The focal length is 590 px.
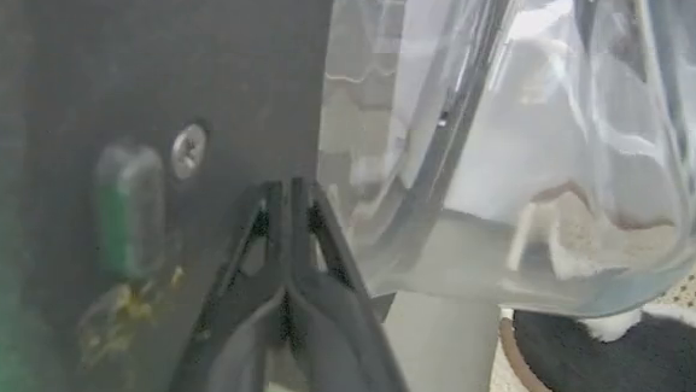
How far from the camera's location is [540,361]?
58.2cm

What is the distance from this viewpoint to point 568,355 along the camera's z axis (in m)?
0.559

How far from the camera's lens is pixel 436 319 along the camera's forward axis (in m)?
0.677

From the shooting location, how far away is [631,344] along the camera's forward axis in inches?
20.93

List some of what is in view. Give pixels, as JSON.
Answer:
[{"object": "small screw", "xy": [189, 150]}]

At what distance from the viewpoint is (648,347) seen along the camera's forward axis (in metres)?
0.527
